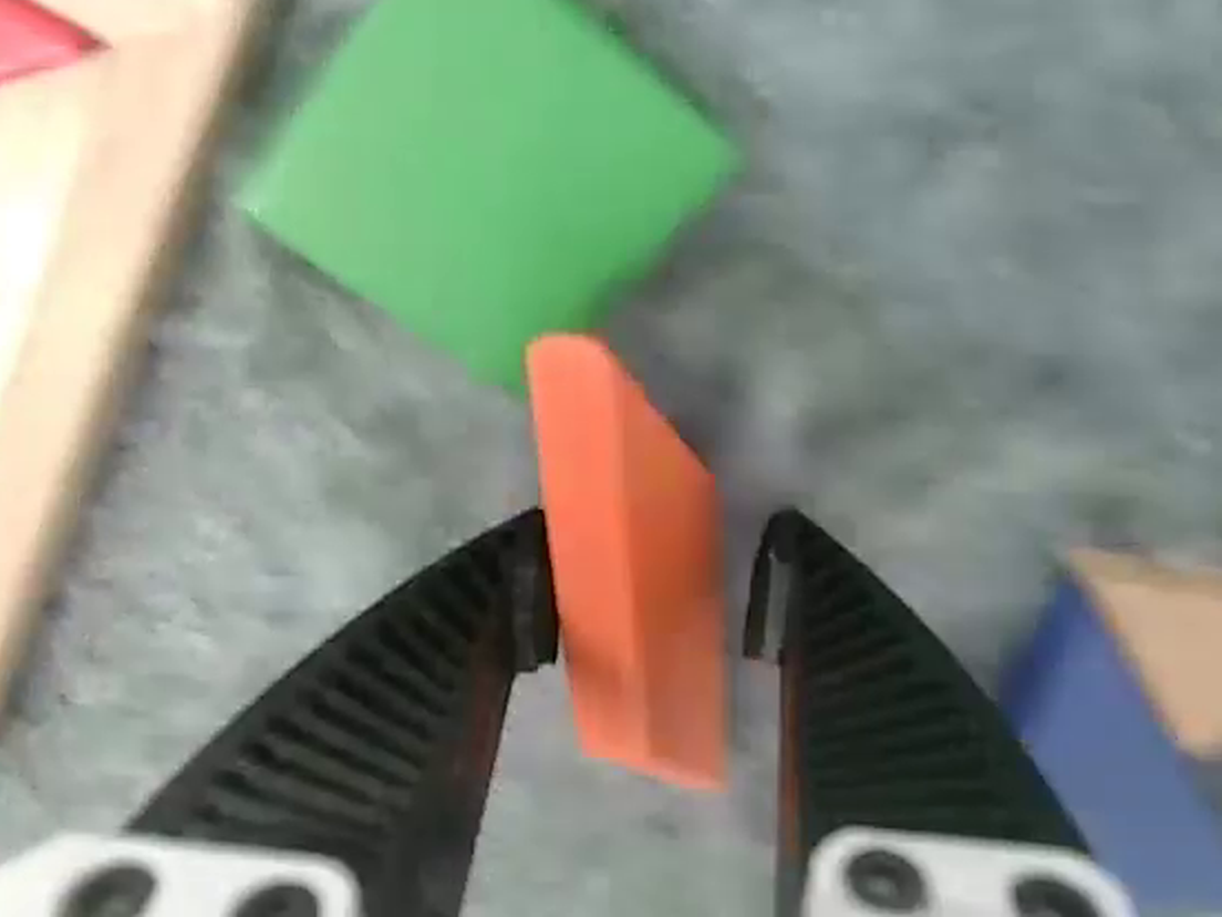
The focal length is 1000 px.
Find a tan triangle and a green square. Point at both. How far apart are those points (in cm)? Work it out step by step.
Tan triangle: pixel (1220, 645), depth ≈ 12.3 cm
Green square: pixel (483, 165), depth ≈ 9.6 cm
Difference in the image plane ≈ 10.2 cm
Depth difference = 12.3 - 9.6 = 2.7 cm
Total distance = √(difference in the image plane² + depth difference²) = √(10.2² + 2.7²) = 10.6 cm
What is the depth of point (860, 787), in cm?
8.5
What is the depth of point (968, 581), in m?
0.13
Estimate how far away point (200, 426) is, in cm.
12.1
